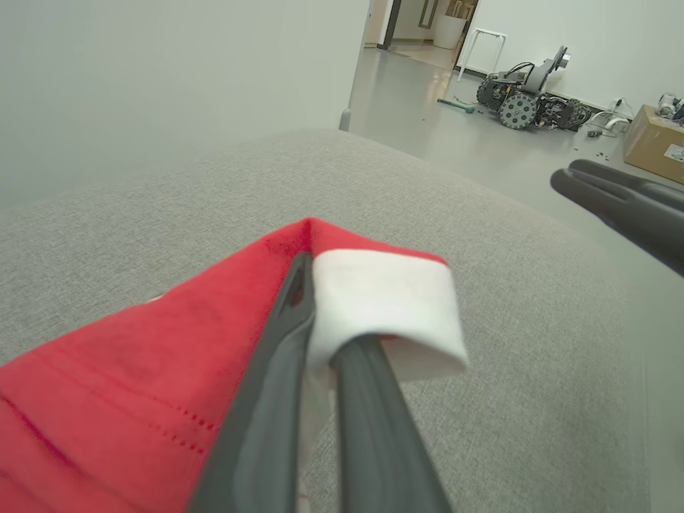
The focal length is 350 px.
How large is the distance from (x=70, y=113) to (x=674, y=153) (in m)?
3.27

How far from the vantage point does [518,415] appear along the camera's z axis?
21.3 centimetres

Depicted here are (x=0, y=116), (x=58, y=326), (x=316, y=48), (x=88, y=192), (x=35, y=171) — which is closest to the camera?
(x=58, y=326)

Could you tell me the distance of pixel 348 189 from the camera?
37.9 cm

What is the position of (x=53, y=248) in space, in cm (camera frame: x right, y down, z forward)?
(-19.8, -0.5, 21.7)

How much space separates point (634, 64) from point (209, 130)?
132.72 inches

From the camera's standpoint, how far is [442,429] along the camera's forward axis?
0.19 metres

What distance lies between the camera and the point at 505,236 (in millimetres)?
374

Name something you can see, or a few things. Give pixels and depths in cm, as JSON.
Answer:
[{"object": "cardboard box", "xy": [681, 150], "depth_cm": 235.6}, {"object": "wheeled machine", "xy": [524, 100], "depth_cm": 270.8}]

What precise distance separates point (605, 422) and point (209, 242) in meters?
0.29

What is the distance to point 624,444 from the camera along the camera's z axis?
225 mm

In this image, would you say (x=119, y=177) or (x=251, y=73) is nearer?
(x=119, y=177)

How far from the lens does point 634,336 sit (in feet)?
1.00

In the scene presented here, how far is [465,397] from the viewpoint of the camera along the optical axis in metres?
0.21

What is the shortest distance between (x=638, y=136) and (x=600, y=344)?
3.17m

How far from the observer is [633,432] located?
234 mm

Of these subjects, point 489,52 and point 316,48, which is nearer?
point 316,48

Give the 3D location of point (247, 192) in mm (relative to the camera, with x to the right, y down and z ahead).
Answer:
(-92, -62, 329)
